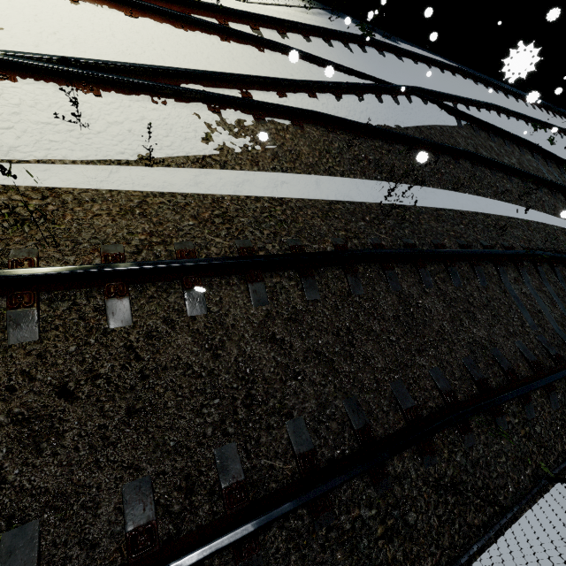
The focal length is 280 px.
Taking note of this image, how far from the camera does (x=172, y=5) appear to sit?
495 cm

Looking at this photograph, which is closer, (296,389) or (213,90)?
(296,389)

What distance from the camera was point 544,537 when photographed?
3102 mm

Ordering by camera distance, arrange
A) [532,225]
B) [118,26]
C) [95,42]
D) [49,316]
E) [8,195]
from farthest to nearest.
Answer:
[532,225] → [118,26] → [95,42] → [8,195] → [49,316]

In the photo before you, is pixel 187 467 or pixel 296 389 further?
pixel 296 389

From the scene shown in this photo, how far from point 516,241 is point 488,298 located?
237 centimetres

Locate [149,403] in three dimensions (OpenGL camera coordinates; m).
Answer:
(-1.04, -0.94, -2.19)

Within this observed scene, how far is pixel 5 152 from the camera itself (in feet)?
9.09

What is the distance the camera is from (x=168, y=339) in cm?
247

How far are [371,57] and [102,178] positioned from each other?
8.17 metres

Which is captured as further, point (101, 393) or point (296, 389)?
point (296, 389)

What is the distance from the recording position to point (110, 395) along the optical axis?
83.6 inches

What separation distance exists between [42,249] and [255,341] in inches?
78.8

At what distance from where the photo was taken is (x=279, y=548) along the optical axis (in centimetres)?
206

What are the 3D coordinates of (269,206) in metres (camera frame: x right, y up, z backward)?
(-0.19, 1.04, -3.83)

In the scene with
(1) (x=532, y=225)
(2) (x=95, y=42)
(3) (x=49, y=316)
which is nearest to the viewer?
(3) (x=49, y=316)

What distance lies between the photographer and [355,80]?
6555 mm

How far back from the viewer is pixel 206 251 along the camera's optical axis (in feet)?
9.85

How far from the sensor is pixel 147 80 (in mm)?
3820

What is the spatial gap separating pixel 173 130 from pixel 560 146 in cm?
1728

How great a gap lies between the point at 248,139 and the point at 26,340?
364cm

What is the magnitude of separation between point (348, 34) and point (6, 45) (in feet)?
24.4

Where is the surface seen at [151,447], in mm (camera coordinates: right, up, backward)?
(-962, -1208, -2072)
